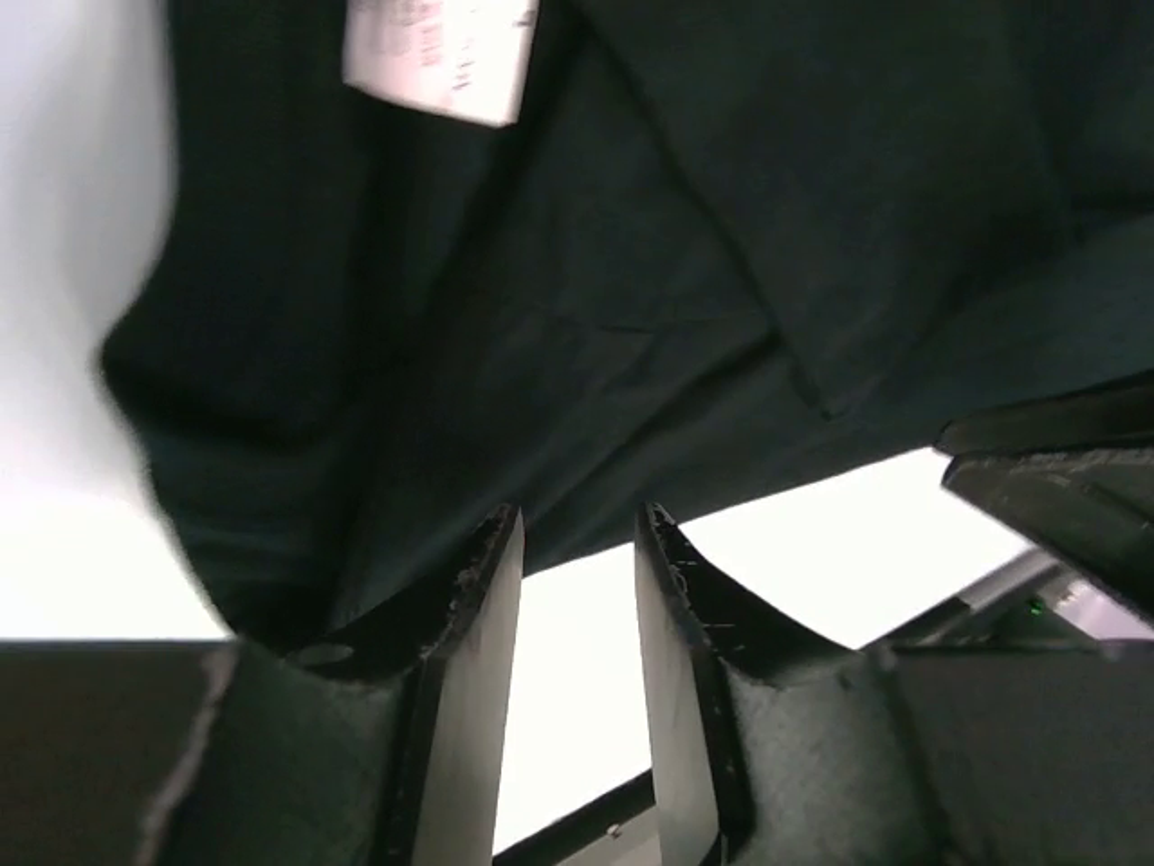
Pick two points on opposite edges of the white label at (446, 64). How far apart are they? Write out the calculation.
Real span ≈ 2.9 cm
Edges: (343, 64), (527, 64)
Apparent span = 527 - 343 = 184 px
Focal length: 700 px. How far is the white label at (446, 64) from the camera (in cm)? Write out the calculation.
Distance = focal length × real span / apparent span = 700 × 2.9 / 184 = 11.0 cm
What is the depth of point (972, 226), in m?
0.225
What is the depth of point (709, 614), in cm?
8.7
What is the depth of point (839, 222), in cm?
18.9
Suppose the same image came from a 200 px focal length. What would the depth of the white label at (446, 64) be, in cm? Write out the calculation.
Distance = focal length × real span / apparent span = 200 × 2.9 / 184 = 3.2 cm
